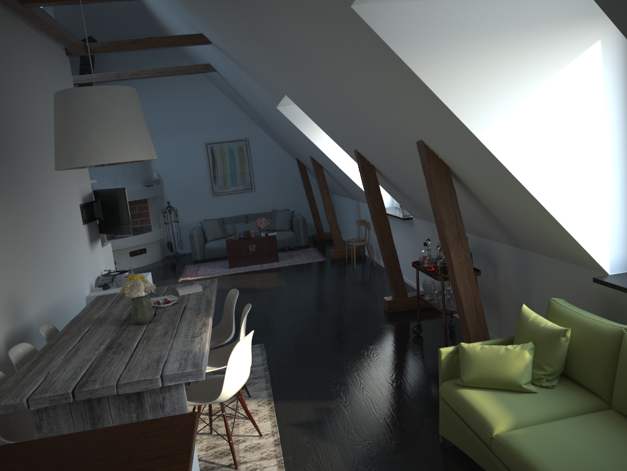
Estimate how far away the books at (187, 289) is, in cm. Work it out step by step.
Edges: (177, 291), (201, 287)
Actual span ≈ 22.6 cm
Apparent span = √((201 − 177)² + (291 − 287)²) = 24 px
Focal length ≈ 540 px
Distance from the camera = focal length × actual span / apparent span = 540 × 22.6 / 24 = 508.5 cm
